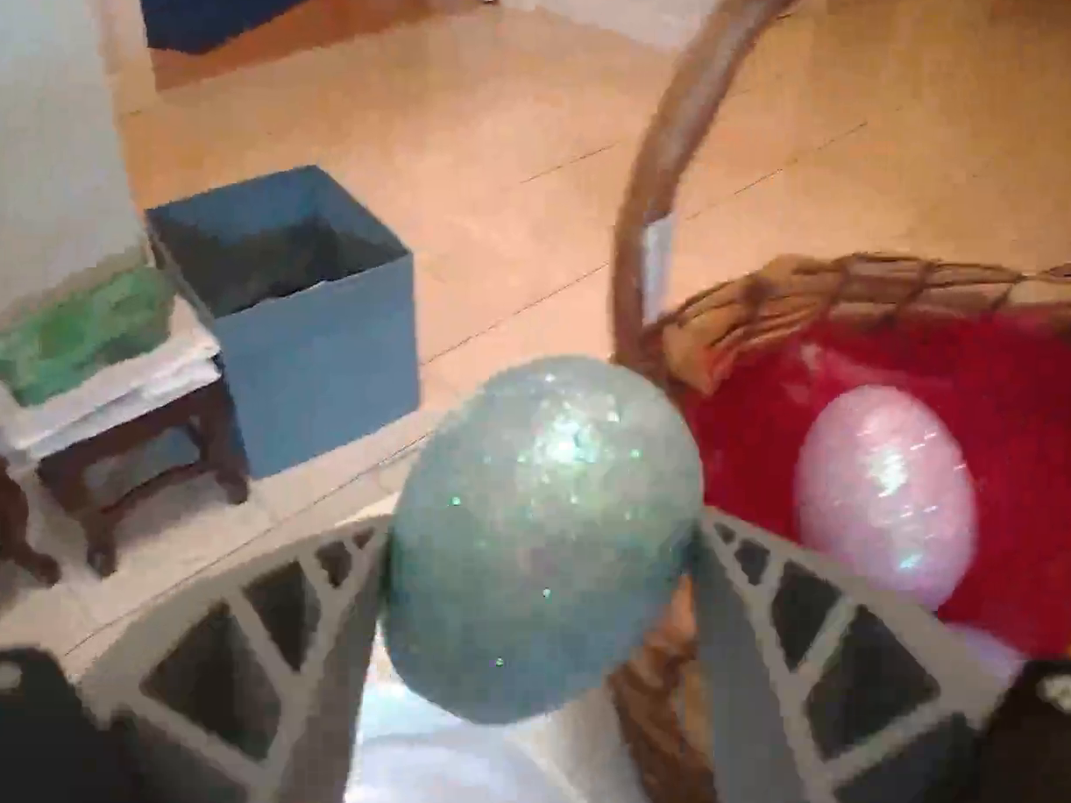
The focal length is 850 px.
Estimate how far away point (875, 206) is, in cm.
222.9
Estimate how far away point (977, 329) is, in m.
0.29
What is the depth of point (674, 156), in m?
0.20
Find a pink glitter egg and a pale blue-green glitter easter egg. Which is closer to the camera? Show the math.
Pink glitter egg: at (883, 491), depth ≈ 18.5 cm
Pale blue-green glitter easter egg: at (549, 509), depth ≈ 10.4 cm
Depths: 10.4 < 18.5
Closer to the camera: pale blue-green glitter easter egg
